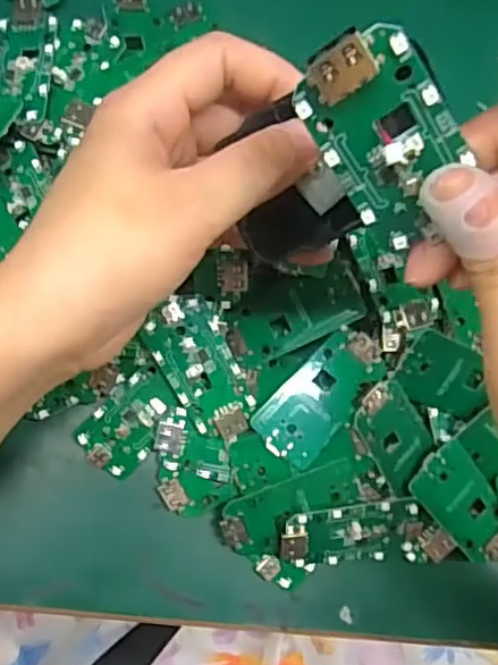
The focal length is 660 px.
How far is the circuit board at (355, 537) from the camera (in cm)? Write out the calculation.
Edge pixels: (279, 537), (432, 528)
Physical size ≈ 6.9 cm
Apparent size = √((432 - 279)² + (537 - 528)²) = 153 px
Depth = focal length × physical size / apparent size = 660 × 6.9 / 153 = 29.8 cm
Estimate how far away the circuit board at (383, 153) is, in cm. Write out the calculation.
Edge pixels: (329, 42), (424, 234)
Physical size ≈ 5.5 cm
Apparent size = √((424 - 329)² + (234 - 42)²) = 214 px
Depth = focal length × physical size / apparent size = 660 × 5.5 / 214 = 17.0 cm
